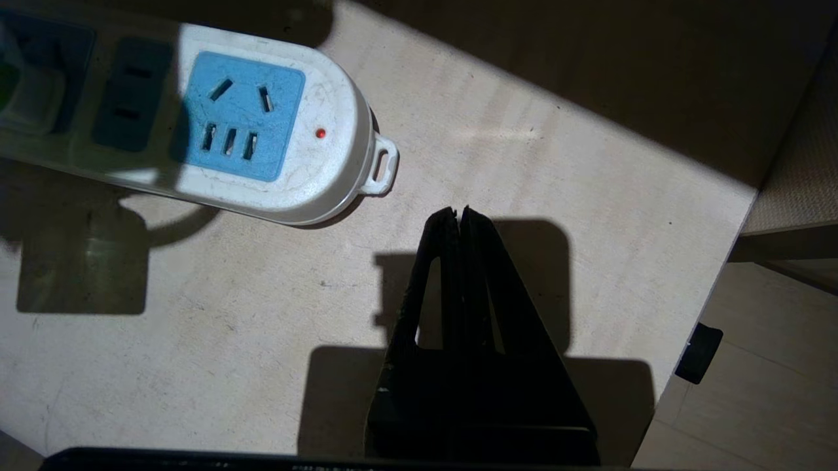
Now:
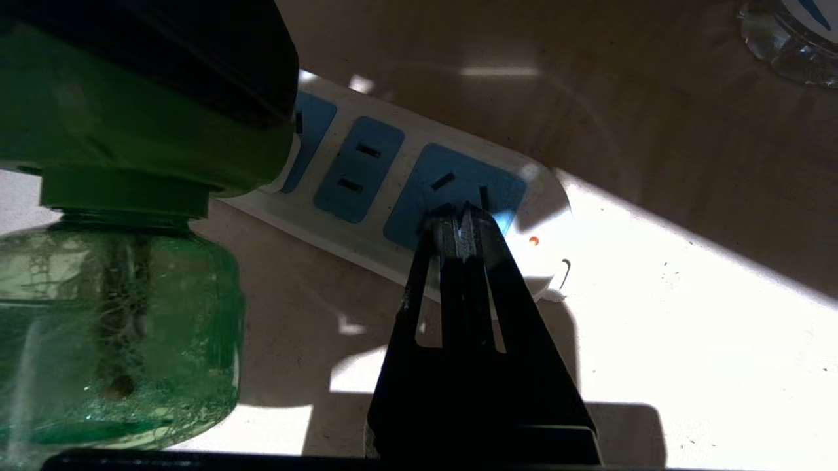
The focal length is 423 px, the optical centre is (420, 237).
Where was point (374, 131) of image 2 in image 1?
moved
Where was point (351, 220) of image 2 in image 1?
moved
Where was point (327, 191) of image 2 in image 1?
moved
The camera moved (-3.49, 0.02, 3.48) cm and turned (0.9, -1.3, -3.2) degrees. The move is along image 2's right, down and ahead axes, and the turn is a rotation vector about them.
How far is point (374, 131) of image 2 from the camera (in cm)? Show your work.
Same point in image 1: it moved, so can't triangulate
Depth by eye ≈ 11.5 cm
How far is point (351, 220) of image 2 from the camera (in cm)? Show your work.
Same point in image 1: it moved, so can't triangulate
Depth by eye ≈ 11.3 cm
